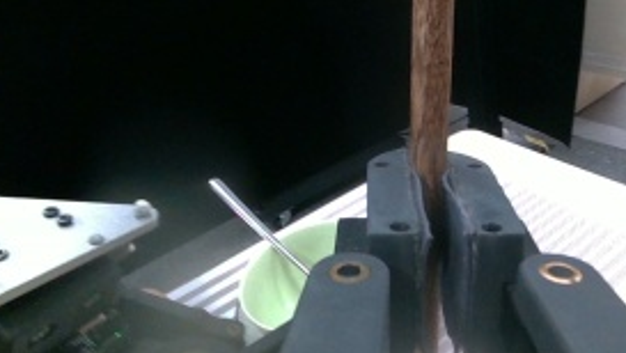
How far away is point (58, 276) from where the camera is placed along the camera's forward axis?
7.09 inches

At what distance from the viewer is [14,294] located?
0.172 meters

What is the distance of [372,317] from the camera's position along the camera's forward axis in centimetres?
6.1

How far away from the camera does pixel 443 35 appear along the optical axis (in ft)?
0.278

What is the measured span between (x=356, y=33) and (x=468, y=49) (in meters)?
0.386

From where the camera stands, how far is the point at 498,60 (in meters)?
1.546

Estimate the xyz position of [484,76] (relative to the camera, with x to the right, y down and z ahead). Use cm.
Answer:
(57.7, -33.4, 160.1)

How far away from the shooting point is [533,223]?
47.4 cm

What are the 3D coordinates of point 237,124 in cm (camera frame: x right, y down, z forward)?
(-20.3, -14.3, 141.2)

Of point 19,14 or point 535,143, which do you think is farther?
point 535,143

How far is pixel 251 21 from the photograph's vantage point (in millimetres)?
1319

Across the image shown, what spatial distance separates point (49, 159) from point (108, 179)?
0.138m

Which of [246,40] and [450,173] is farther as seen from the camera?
[246,40]

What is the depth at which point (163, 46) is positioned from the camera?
1227 millimetres

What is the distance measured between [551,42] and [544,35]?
2.9 centimetres

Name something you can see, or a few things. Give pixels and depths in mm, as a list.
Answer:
- green bowl (278,289): 439 mm
- long brown wooden chopstick (434,26): 84 mm

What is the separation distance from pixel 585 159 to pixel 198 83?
1.277 m

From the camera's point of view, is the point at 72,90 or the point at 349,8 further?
the point at 349,8
